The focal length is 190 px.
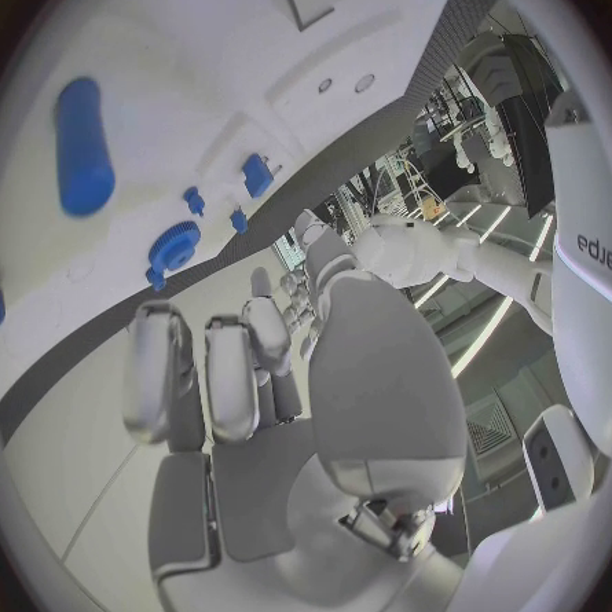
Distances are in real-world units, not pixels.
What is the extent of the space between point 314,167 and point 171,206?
0.25 meters

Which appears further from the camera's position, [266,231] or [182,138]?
[266,231]

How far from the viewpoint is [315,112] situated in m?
0.14

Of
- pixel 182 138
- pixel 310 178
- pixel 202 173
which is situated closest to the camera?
pixel 182 138

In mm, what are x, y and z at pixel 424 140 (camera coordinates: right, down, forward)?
(1326, -1502, 1532)

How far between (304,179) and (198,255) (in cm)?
22.1

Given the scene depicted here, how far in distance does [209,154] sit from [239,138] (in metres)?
0.03

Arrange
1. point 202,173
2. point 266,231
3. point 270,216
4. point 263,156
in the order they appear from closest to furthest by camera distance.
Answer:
1. point 202,173
2. point 263,156
3. point 270,216
4. point 266,231

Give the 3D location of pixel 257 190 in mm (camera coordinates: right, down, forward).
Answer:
(-42, -81, 149)

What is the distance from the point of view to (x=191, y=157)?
0.329 ft

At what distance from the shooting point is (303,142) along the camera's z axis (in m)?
0.18

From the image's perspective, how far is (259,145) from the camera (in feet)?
0.46

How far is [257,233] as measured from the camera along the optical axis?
454 mm

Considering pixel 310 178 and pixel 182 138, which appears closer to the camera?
pixel 182 138

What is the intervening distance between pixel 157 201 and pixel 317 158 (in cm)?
24.3

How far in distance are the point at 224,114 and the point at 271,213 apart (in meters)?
0.31

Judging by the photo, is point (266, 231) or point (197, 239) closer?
point (197, 239)

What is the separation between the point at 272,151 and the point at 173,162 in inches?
4.08

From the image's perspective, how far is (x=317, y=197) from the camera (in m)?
0.53

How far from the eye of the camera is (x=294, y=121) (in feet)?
0.46

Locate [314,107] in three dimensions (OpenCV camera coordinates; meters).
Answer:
(0.007, -0.144, 0.133)

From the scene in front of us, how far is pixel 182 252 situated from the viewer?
0.17 m

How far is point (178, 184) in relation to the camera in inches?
4.44
